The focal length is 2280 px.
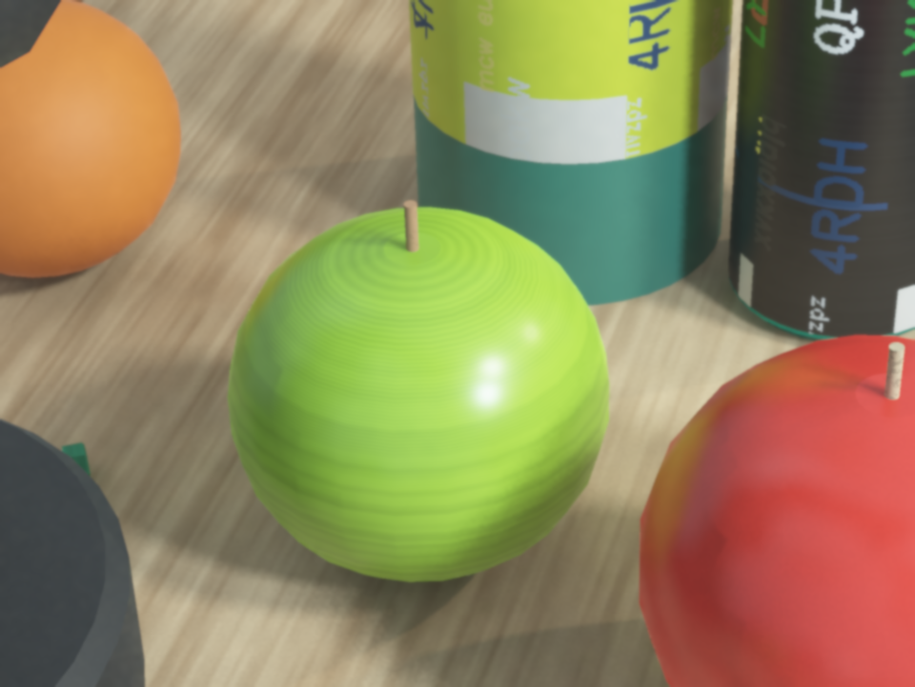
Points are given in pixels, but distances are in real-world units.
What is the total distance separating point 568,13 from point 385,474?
0.12 meters

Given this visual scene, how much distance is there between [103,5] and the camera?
67.0 cm

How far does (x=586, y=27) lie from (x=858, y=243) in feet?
0.25

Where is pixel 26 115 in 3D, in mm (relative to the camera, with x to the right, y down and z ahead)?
(-97, -51, 517)

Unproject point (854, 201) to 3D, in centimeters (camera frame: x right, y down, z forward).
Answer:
(8.7, -3.1, 50.0)

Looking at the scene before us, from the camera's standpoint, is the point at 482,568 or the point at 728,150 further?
the point at 728,150

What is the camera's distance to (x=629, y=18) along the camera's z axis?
0.50m

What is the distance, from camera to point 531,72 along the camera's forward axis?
1.661 feet

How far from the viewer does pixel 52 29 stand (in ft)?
1.74

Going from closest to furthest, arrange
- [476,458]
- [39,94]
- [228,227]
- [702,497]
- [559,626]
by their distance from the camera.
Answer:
[702,497] < [476,458] < [559,626] < [39,94] < [228,227]

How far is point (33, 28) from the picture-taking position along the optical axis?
0.36 metres

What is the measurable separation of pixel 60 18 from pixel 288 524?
15.3 centimetres

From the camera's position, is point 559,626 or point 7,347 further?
point 7,347

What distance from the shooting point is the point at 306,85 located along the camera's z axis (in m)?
0.63

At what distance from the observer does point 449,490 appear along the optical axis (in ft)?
1.40

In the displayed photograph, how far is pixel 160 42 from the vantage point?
0.65m

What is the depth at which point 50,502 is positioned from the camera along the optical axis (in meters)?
0.44

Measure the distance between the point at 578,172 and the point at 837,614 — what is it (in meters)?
0.17

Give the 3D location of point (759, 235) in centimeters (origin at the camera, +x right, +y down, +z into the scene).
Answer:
(6.8, -2.5, 51.9)

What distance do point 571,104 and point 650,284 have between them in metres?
0.06

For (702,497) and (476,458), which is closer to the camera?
(702,497)

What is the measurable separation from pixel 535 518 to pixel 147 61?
167 mm

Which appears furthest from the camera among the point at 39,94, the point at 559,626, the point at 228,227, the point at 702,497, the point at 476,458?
the point at 228,227
